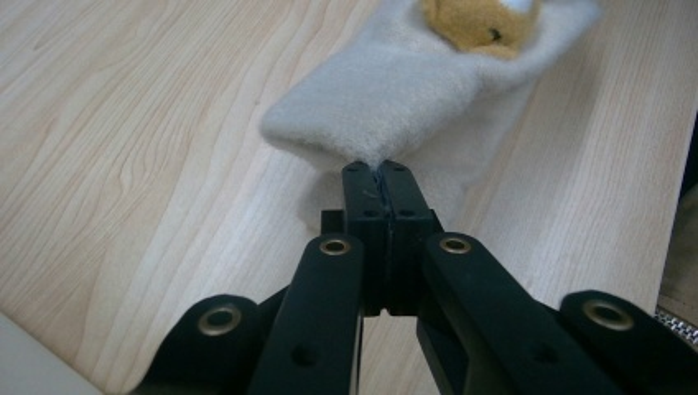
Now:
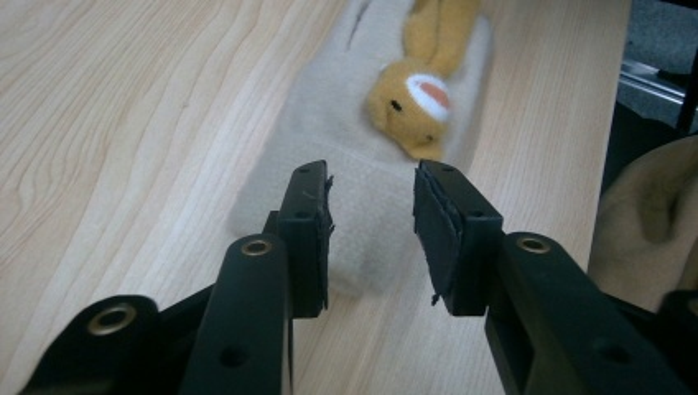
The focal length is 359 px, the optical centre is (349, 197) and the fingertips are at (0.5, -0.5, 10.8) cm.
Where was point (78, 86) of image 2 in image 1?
[167, 87]
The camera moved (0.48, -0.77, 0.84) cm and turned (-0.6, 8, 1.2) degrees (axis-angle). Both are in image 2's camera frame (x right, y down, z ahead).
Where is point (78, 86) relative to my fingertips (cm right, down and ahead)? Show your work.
In image 1: (167, 87)
Lens distortion: small, but there's too little parallax to triangulate reliably
Estimated depth ≈ 20.9 cm
Right of the camera ≈ -16.0 cm
Down from the camera ≈ -6.6 cm
From the fingertips = (right, down, depth) - fingertips = (-16.0, -6.6, 20.9) - (0.5, -0.5, 10.8) = (-16.5, -6.1, 10.1) cm
Between the fingers? no
